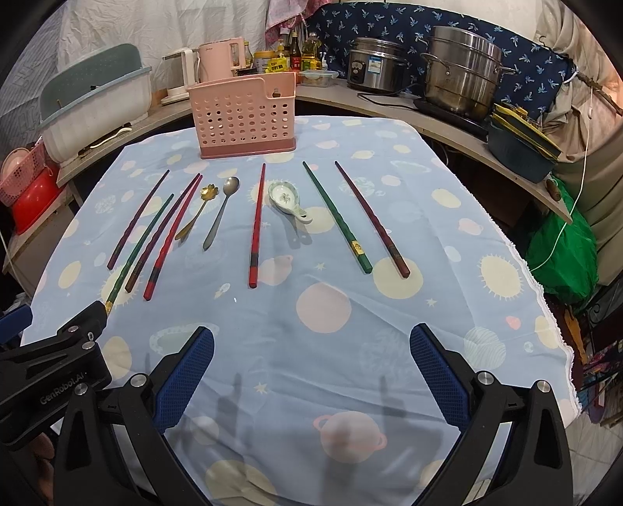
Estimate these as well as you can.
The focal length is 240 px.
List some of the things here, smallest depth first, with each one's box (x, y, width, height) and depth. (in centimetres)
1. green chopstick: [105, 193, 69, 121]; 19.7 cm
2. red chopstick: [144, 174, 58, 127]; 21.0 cm
3. red chopstick: [125, 174, 74, 119]; 22.1 cm
4. green chopstick: [303, 161, 70, 113]; 23.5 cm
5. red chopstick: [248, 163, 18, 125]; 23.5 cm
6. red chopstick: [334, 161, 76, 117]; 23.7 cm
7. white ceramic spoon: [268, 181, 44, 44]; 31.6 cm
8. gold flower-shaped spoon: [175, 184, 43, 58]; 31.8 cm
9. silver metal spoon: [203, 176, 36, 75]; 32.7 cm
10. pink plastic basket: [188, 72, 108, 87]; 34.9 cm

